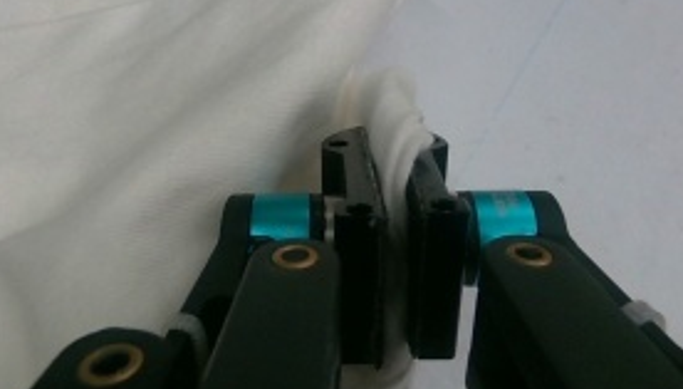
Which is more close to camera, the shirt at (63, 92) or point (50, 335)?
point (50, 335)
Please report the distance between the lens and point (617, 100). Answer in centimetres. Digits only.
17.0
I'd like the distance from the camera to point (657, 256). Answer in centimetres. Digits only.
14.6
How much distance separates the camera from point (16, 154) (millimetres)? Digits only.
125
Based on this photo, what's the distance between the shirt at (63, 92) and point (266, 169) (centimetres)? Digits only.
5.9
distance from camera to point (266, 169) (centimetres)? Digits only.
12.6
